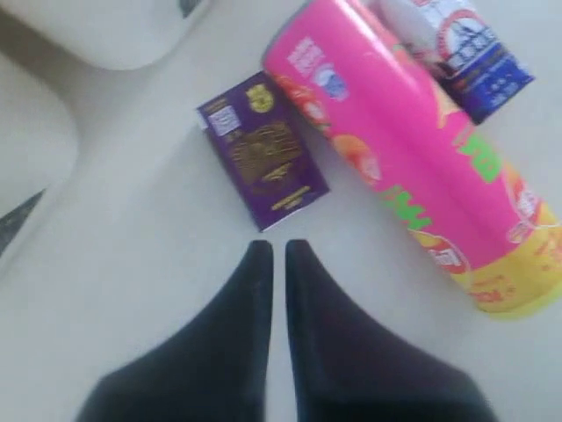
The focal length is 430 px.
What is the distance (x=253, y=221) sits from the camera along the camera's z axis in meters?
0.292

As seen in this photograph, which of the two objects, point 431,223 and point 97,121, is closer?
point 431,223

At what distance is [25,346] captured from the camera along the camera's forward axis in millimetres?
289

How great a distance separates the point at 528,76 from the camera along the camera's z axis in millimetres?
256

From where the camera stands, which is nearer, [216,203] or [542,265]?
[542,265]

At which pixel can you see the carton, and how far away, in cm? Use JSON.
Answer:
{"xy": [465, 53], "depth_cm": 25.1}

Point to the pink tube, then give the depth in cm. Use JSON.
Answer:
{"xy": [413, 149], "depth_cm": 23.3}

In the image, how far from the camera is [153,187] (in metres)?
0.289

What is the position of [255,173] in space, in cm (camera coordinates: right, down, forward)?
(-1.5, -1.1, 26.1)

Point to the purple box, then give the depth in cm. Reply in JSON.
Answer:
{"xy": [262, 149], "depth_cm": 26.1}

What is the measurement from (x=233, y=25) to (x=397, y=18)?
4.27 inches

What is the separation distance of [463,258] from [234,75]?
0.184m

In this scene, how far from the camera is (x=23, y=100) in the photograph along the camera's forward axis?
7.90 inches

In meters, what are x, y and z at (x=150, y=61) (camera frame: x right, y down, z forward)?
(-0.084, -0.084, 0.284)

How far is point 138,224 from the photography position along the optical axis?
28.8 cm

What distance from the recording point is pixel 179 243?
289 millimetres

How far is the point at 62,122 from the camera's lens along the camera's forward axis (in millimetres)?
250

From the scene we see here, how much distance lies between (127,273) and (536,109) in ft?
0.974

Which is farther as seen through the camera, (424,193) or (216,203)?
(216,203)

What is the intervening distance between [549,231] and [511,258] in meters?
0.026
